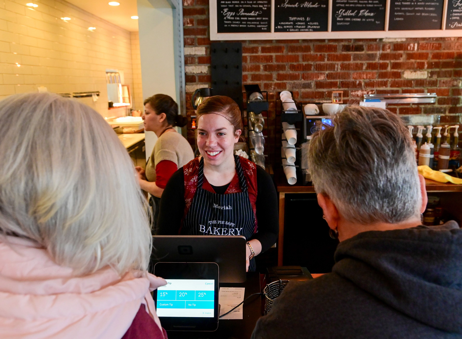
From the image, estimate how long the condiment pump bottle at (x=454, y=149) really is. No need to be exact. Reply in plain English.

Roughly 0.3 m.

Determine the physical width of the printed receipt. No need to be exact. Reply in plain English.

Close to 0.1 m.

If I drew a straight line from the wire basket at (x=273, y=293) to the tablet payment terminal at (x=187, y=296), how long would it be? No need to be exact. Reply in plain English.

That's roughly 0.3 m.

How long would a straight line from the condiment pump bottle at (x=454, y=149) to the printed receipt at (x=231, y=302) be? No need to be exact. Reply in plain English.

Around 2.5 m, point to point.

